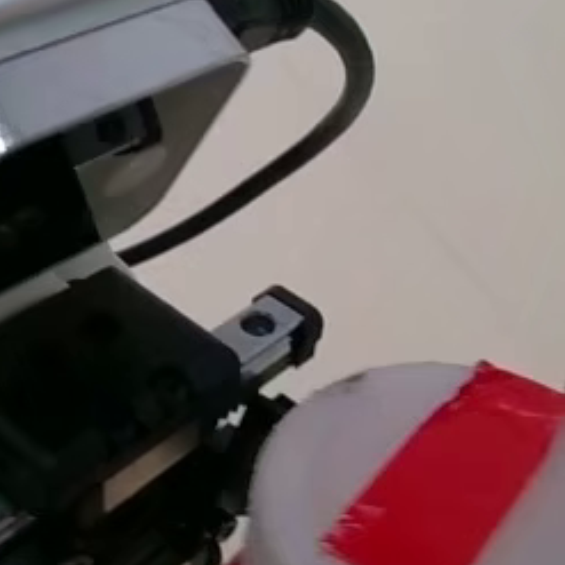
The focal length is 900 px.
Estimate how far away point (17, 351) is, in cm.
13.6
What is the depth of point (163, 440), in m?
0.132
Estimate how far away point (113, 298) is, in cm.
14.6
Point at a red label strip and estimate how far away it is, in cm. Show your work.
Pixel: (419, 524)
Opposite edges: (407, 442), (504, 515)
Apparent size = sqrt((504 - 407)**2 + (515 - 442)**2) = 121 px
Physical size ~ 1.1 cm
Depth = focal length * physical size / apparent size = 900 * 1.1 / 121 = 8.2 cm
